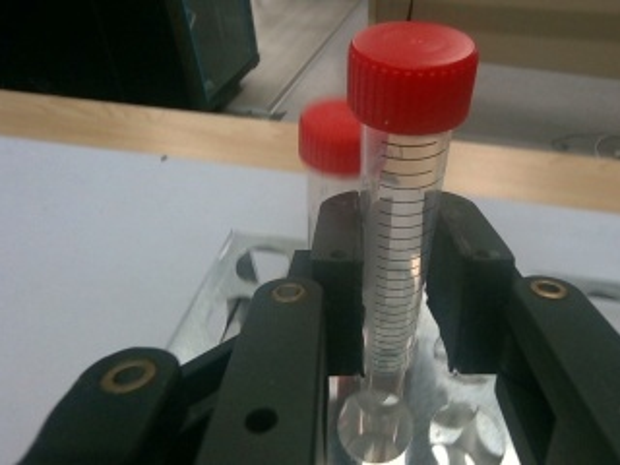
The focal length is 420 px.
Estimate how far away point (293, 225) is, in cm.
26.7
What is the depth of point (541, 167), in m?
0.352
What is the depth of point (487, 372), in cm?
8.2
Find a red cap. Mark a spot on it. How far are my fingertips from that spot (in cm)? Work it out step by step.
Where the fingertips would meet: pixel (397, 257), depth ≈ 11.2 cm
Red cap: pixel (413, 59), depth ≈ 5.5 cm
Forward = object depth - fingertip depth = 5.5 - 11.2 = -5.7 cm
Right of the fingertips ≈ -0.2 cm
Down from the fingertips ≈ -2.9 cm
Straight-line distance = √(forward² + right² + down²) = √((-5.7)² + (-0.2)² + (-2.9)²) = 6.4 cm
